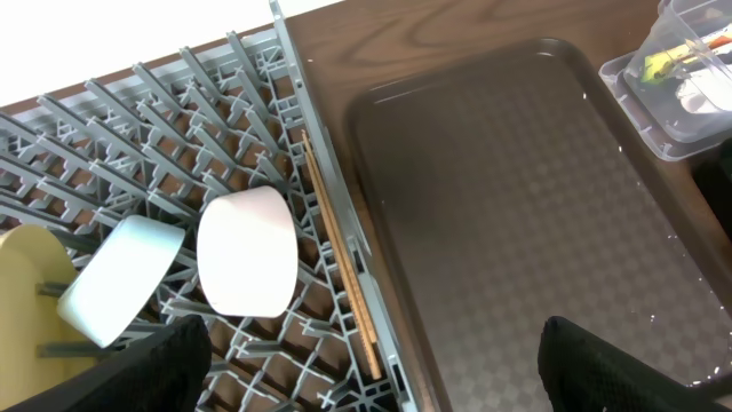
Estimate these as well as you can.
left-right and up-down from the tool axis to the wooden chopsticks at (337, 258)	30 millimetres to the left, 134 millimetres down
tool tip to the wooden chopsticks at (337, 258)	273 millimetres
